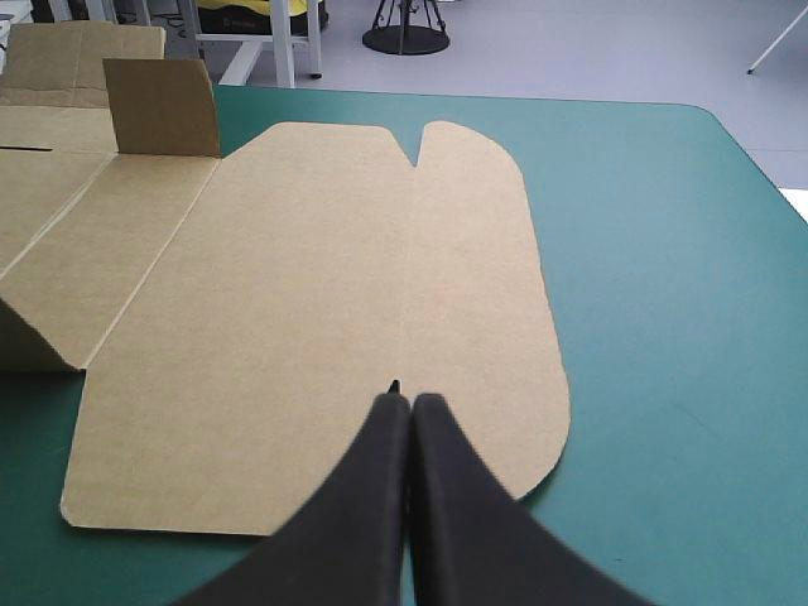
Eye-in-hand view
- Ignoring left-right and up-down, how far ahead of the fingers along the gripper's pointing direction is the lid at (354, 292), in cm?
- 28.6 cm.
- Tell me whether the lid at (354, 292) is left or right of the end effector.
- Left.
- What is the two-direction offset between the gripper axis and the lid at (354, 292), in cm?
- Left: 3.5 cm and down: 8.7 cm.
